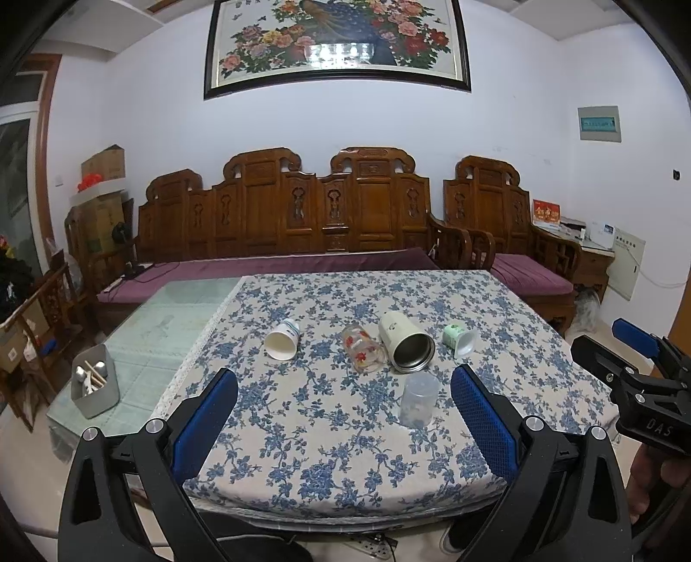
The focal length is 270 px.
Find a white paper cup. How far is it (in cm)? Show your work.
Position in the image: (281, 340)
Edge pixels: (266, 336), (298, 341)
Size in pixels = √((298 - 266)² + (341 - 336)²) = 32 px
Actual size ≈ 6.9 cm
Distance = focal length · actual size / size in pixels = 270 · 6.9 / 32 = 58.2 cm
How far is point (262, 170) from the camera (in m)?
1.493
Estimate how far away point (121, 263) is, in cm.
137.3
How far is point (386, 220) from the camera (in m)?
1.577
